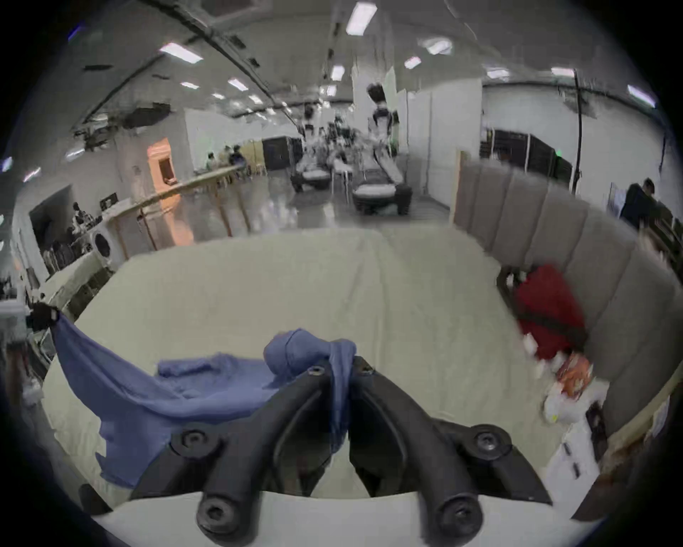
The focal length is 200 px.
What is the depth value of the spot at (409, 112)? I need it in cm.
270.4
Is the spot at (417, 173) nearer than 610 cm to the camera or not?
Yes
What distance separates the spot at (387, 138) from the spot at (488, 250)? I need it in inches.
69.1
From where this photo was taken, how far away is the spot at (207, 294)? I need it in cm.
55.9
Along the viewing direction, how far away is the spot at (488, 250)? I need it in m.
0.658
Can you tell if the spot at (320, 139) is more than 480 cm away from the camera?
No
